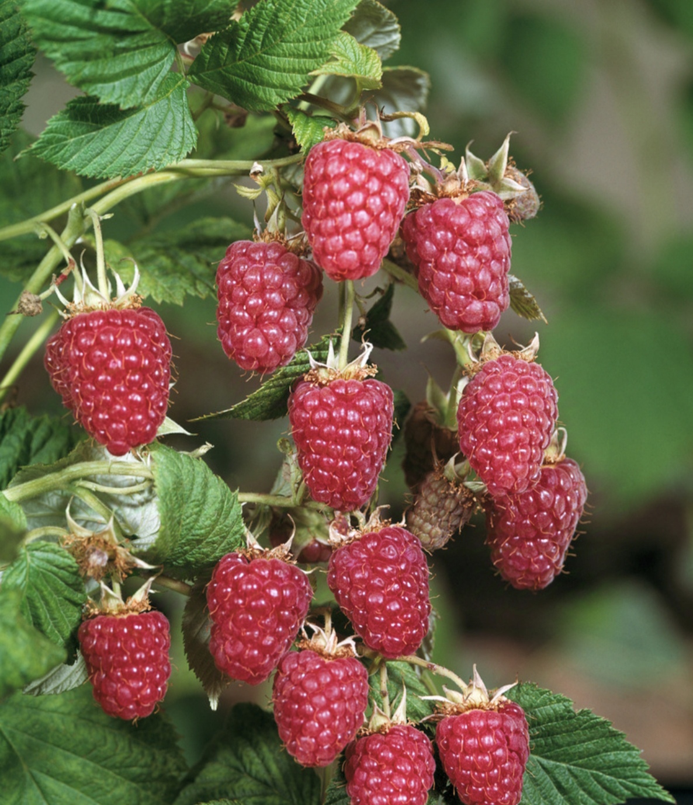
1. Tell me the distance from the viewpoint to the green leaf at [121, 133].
around 26.5 centimeters
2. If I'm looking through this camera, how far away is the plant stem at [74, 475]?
around 26.4 centimeters
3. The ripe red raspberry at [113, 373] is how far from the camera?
around 24.9 centimeters
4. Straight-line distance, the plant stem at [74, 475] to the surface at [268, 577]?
around 4.2 centimeters
